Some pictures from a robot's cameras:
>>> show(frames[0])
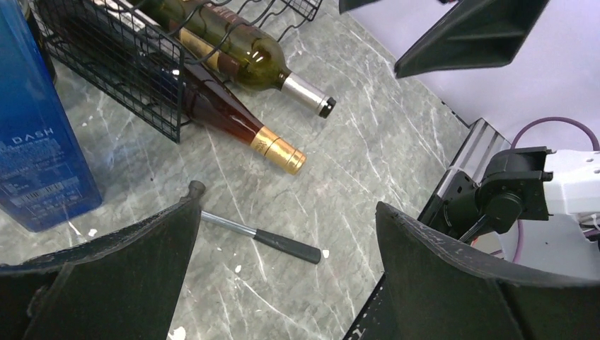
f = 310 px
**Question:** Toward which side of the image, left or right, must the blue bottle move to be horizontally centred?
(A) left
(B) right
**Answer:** (B) right

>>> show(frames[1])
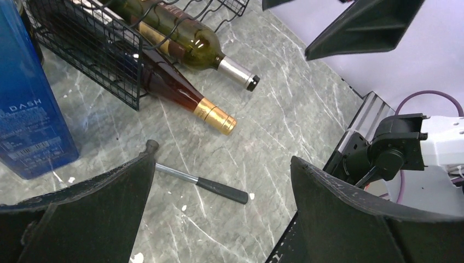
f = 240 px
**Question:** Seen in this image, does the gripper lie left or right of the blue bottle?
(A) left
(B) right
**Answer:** (B) right

